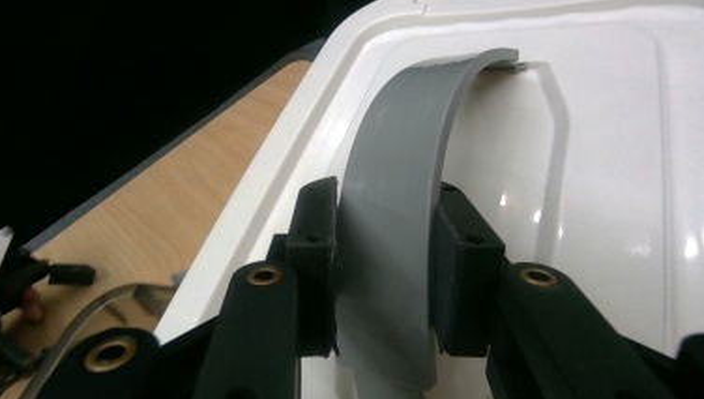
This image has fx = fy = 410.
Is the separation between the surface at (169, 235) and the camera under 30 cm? no
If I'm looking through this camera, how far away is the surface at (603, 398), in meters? approximately 0.048 m
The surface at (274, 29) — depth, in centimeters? approximately 84.4 cm
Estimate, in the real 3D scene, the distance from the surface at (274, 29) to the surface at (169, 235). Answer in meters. approximately 0.563 m
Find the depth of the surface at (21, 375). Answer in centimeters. approximately 32.0 cm
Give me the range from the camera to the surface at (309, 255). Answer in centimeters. approximately 7.4 cm
